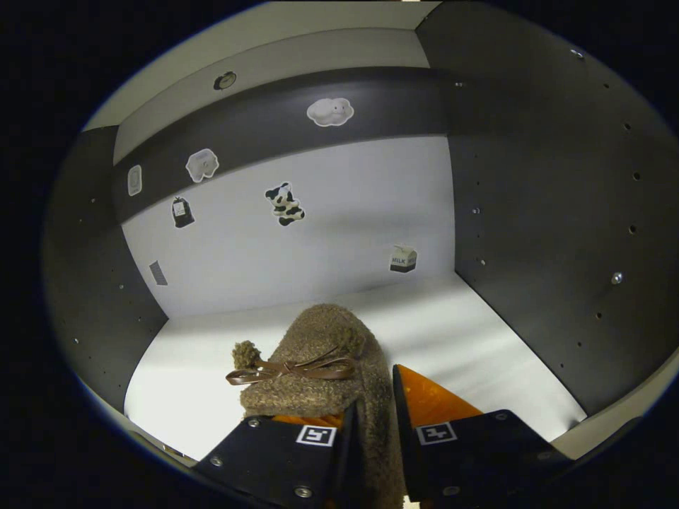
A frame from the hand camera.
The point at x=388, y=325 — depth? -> Approx. 23.4 centimetres.
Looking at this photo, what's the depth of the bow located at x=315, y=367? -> Approx. 10.4 centimetres.
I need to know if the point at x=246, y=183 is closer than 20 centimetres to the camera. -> No.
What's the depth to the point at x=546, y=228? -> Approx. 10.8 centimetres.
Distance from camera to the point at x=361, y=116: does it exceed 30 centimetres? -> No.
